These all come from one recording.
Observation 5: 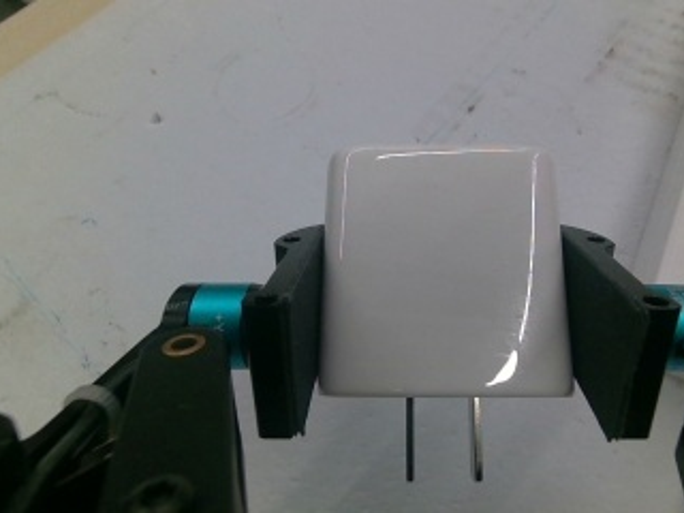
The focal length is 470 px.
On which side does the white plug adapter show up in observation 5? right
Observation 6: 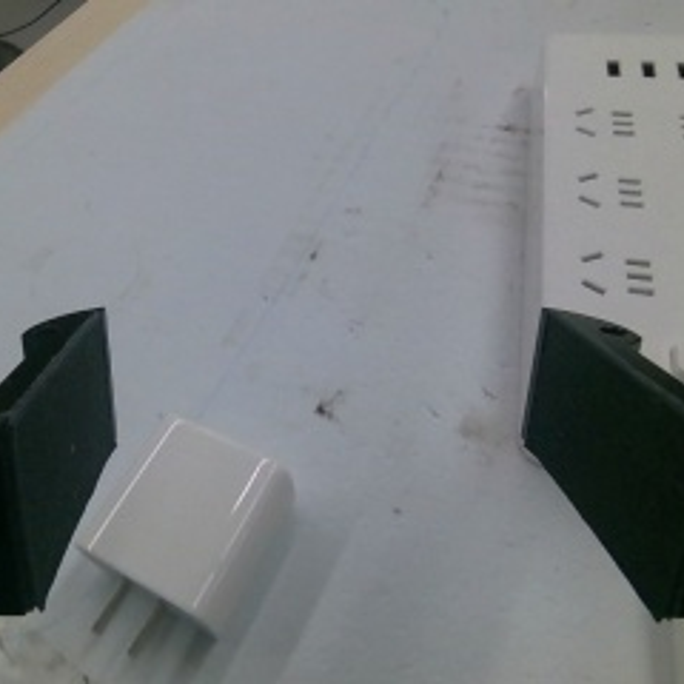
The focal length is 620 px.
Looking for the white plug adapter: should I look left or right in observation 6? left
